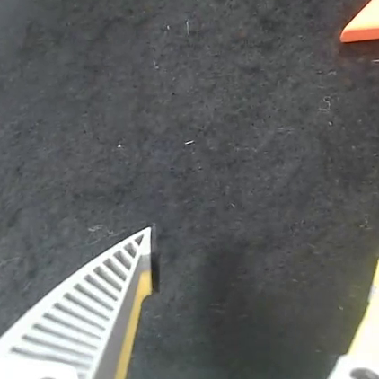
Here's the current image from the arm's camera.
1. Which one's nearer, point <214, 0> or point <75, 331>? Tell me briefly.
I'd say point <75, 331>.
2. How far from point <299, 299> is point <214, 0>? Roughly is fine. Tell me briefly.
Looks like 12 cm.
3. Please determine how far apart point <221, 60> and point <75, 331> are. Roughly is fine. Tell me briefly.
Best guess: 12 cm.
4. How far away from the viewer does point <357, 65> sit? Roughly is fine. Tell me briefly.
It's roughly 16 cm from the lens.
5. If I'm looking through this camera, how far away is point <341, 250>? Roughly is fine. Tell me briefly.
The camera is 14 cm from point <341, 250>.
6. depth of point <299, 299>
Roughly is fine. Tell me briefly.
About 14 cm from the camera.
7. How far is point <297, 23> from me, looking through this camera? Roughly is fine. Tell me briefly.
It's roughly 16 cm from the lens.
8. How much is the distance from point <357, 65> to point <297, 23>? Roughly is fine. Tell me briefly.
Somewhere around 3 cm.
